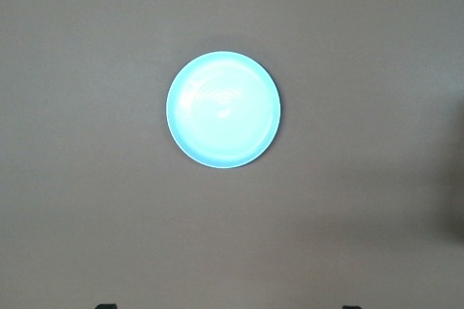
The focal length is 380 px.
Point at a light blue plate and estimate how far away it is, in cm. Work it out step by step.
Pixel: (223, 97)
Edge pixels: (223, 52), (223, 167)
Apparent span = 167 - 52 = 115 px
Physical span ~ 18.4 cm
Distance = focal length * physical span / apparent span = 380 * 18.4 / 115 = 60.8 cm
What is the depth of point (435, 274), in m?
0.647
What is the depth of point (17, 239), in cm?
68.9
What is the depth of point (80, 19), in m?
0.618
